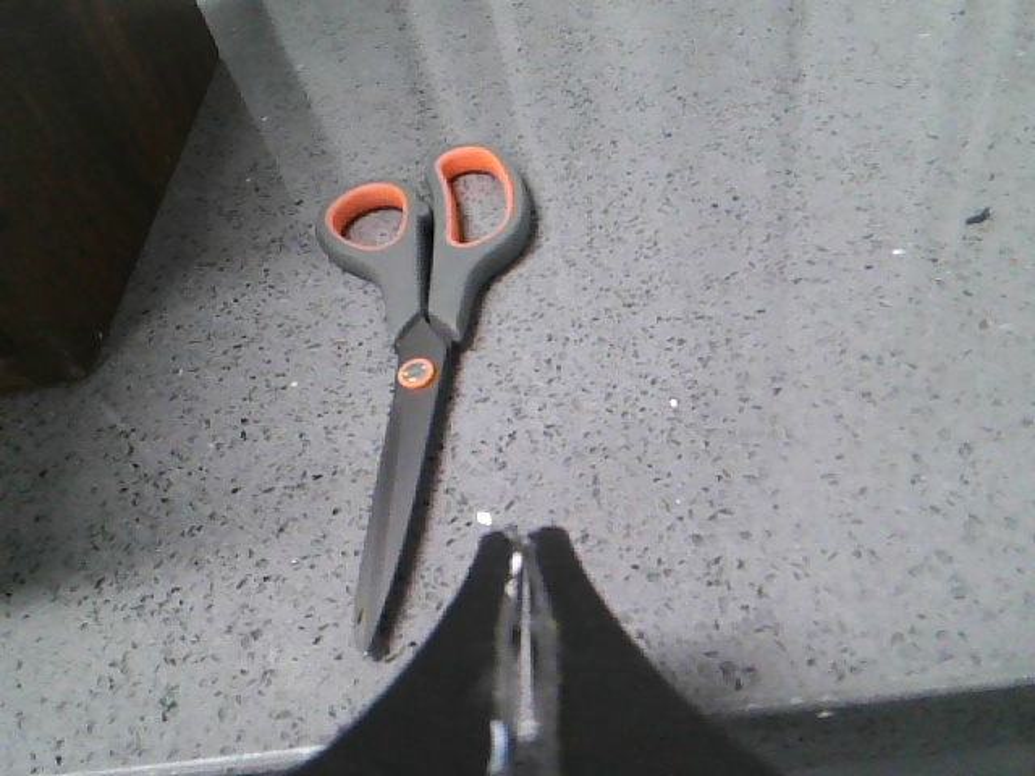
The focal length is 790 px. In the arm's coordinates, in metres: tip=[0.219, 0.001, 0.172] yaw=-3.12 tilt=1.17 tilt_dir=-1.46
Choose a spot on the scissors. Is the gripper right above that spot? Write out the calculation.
Scissors: pixel (429, 270)
Where the gripper would land: (596, 747)
Error right in the picture ~ -0.041 m
Error up in the picture ~ 0.157 m
Picture right, in the arm's axes = (cos(yaw), sin(yaw)) = (cos(-3.12), sin(-3.12)) = (-1.000, -0.022)
Picture up, in the arm's axes = (-sin(yaw), cos(yaw)) = (0.022, -1.000)
Move = error right * picture right + error up * picture up = -0.041 * (-1.000, -0.022) + 0.157 * (0.022, -1.000) = (0.044, -0.156) m
Target = tip + move = (0.219, 0.001) + (0.044, -0.156) = (0.263, -0.155) m
Distance to move = sqrt(0.044**2 + (-0.156)**2) = 0.162 m
Lined up (within 0.02 m)? 0.162 >= 0.02, so no
